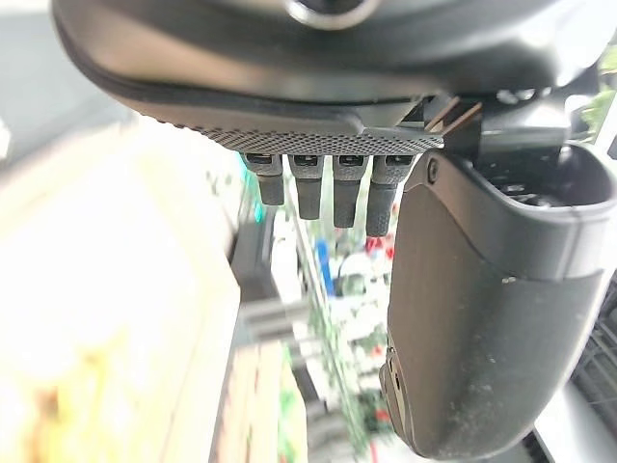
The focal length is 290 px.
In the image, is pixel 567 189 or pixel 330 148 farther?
pixel 330 148

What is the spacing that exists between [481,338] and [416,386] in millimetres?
40

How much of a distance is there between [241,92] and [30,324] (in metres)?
0.28

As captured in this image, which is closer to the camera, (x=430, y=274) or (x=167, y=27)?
(x=167, y=27)

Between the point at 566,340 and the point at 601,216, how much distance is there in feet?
0.09

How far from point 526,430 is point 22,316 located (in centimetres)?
31.5

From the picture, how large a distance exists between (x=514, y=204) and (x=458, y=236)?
0.01 meters

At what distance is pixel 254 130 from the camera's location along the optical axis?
7.1cm

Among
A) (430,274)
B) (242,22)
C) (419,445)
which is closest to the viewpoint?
(242,22)

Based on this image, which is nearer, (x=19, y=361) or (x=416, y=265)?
(x=416, y=265)

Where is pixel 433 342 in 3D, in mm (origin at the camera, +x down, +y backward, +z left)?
(28, -82, -30)

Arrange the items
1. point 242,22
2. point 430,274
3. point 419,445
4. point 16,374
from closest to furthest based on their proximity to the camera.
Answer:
point 242,22 → point 430,274 → point 419,445 → point 16,374

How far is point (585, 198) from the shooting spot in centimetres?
5.8

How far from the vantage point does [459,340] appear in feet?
0.24

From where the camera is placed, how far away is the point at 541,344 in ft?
0.21

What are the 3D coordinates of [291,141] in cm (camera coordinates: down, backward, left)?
(-2.8, -8.1, 0.9)

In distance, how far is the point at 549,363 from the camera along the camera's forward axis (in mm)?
66

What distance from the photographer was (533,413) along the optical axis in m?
0.08

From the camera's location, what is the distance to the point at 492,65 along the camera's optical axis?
0.05m

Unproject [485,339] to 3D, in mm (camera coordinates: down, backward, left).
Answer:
(22, -67, -36)

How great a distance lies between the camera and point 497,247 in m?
0.06

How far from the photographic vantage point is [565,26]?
4.0 centimetres
